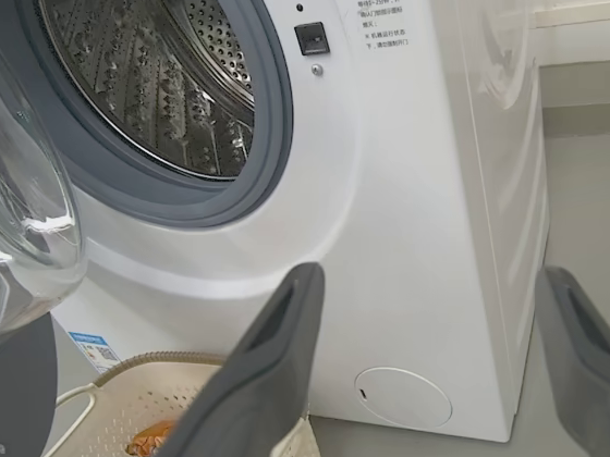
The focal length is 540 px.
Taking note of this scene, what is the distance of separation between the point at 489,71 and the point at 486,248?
0.15m

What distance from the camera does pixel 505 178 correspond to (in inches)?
19.21

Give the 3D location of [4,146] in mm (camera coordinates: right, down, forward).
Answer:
(-190, -54, 386)

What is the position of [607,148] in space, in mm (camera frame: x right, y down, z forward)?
(594, -157, 989)

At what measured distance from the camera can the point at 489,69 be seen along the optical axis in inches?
16.77

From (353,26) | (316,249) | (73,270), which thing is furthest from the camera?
(316,249)

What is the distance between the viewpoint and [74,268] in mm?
387

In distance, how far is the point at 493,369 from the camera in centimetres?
48.2

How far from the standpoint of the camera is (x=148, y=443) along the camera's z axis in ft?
2.17

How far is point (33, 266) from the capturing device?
1.192 feet

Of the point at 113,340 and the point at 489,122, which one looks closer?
the point at 489,122

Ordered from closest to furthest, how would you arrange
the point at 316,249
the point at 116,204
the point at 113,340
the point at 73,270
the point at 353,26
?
the point at 353,26, the point at 73,270, the point at 316,249, the point at 116,204, the point at 113,340

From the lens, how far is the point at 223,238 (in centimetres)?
56.1

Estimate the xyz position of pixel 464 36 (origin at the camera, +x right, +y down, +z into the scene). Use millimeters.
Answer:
(109, -133, 358)

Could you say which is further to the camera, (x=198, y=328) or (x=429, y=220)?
(x=198, y=328)

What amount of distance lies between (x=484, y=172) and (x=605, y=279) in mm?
432

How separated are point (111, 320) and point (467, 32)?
21.64 inches

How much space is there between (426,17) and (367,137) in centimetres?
10.0

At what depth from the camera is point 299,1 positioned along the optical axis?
0.36m

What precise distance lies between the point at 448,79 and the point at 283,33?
12.2 cm

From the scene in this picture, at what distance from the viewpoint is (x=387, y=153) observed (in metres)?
0.39

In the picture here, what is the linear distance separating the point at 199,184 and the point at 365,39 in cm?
28.3

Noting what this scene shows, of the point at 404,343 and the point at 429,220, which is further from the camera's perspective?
the point at 404,343
